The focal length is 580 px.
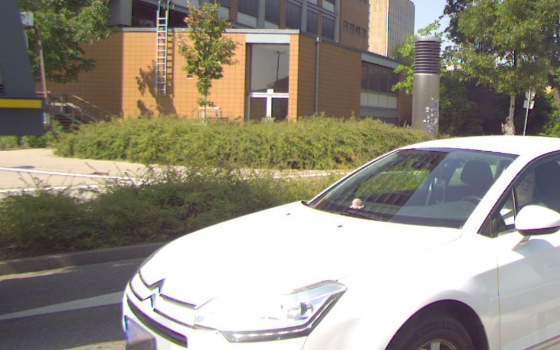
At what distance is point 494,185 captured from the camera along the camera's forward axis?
316 centimetres

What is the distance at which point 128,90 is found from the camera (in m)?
28.4

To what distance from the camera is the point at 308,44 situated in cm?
2546

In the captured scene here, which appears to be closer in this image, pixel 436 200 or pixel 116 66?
pixel 436 200

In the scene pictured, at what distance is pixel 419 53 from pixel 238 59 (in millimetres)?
9332

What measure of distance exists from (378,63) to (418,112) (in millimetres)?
13528

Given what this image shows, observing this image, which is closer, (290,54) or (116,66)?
(290,54)

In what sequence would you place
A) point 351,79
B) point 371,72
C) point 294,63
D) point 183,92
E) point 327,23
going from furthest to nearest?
point 327,23 > point 371,72 > point 351,79 > point 183,92 > point 294,63

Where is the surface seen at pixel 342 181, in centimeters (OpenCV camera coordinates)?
(47, 5, 431)

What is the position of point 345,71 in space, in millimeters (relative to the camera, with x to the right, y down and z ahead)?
(3234, -4933, 28589)

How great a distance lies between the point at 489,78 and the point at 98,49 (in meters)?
21.1

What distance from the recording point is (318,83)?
85.8 feet

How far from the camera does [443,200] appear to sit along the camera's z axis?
15.5ft

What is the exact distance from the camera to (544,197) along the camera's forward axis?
12.1 feet

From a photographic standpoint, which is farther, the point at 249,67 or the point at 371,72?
the point at 371,72

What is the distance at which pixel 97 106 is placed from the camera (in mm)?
29007

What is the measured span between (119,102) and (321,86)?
947cm

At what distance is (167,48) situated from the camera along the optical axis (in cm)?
2735

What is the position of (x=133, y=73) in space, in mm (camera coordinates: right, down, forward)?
(-6652, -4564, 28196)

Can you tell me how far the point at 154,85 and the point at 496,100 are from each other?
27.4 meters

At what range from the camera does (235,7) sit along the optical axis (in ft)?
136

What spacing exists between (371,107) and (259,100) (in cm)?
754

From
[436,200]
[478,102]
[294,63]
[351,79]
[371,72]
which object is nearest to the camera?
[436,200]
